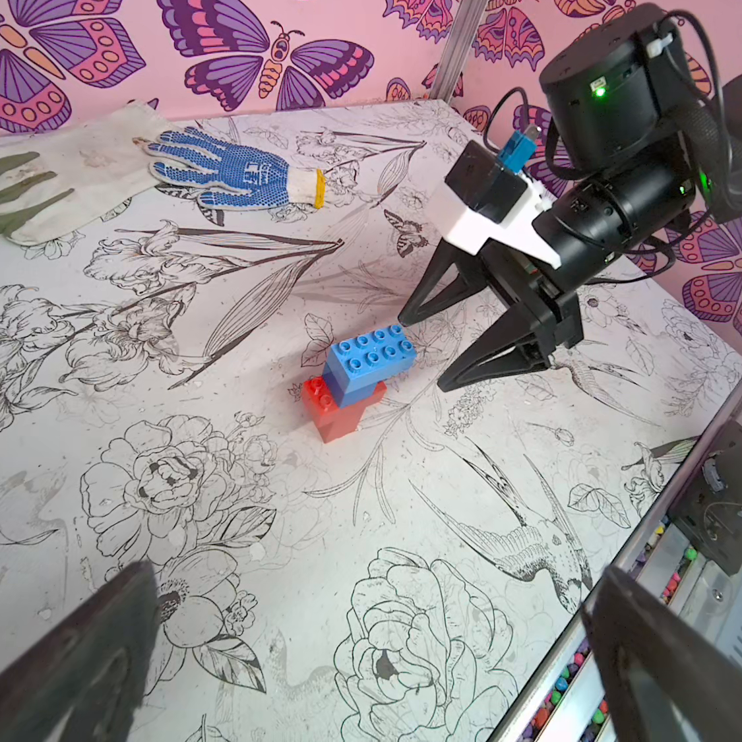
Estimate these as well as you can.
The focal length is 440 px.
How much approach distance remains between the fingertips and the blue brick near (373, 355), in inches? Answer in JSON.
Answer:
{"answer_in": 9.1}
